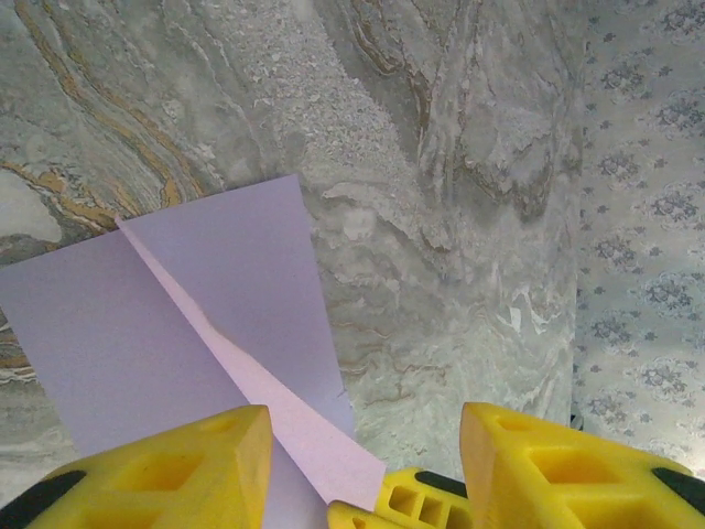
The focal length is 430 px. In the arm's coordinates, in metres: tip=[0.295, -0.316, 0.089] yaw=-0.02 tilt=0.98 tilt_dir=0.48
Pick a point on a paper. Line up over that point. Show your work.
Paper: at (126, 369)
Spot straight below the gripper: (181, 369)
Error right in the image ≈ -0.017 m
Error up in the image ≈ 0.004 m
Image right, in the arm's axes = (cos(yaw), sin(yaw)) = (cos(-0.02), sin(-0.02)) = (1.000, -0.020)
Image up, in the arm's axes = (-sin(yaw), cos(yaw)) = (0.020, 1.000)
Move = error right × image right + error up × image up = -0.017 × (1.000, -0.020) + 0.004 × (0.020, 1.000) = (-0.017, 0.004) m
Goal = tip + move = (0.295, -0.316) + (-0.017, 0.004) = (0.278, -0.312) m
Length of the move = √((-0.017)² + 0.004²) = 0.017 m
Already lined up (within 0.02 m)? 0.017 < 0.02, so yes
